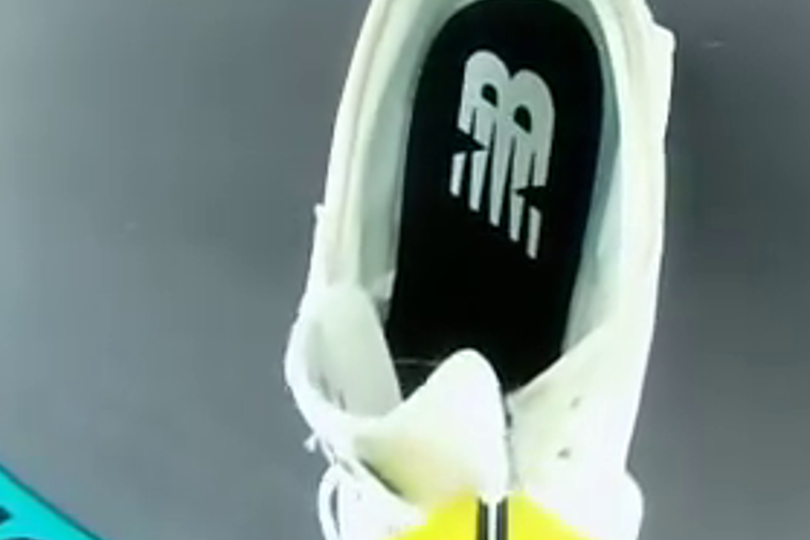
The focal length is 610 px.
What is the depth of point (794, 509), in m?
0.216
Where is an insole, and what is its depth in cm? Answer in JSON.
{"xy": [503, 155], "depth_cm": 17.3}
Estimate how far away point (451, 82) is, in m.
0.168
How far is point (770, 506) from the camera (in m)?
0.218
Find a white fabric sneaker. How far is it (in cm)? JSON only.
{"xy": [483, 285], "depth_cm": 18.0}
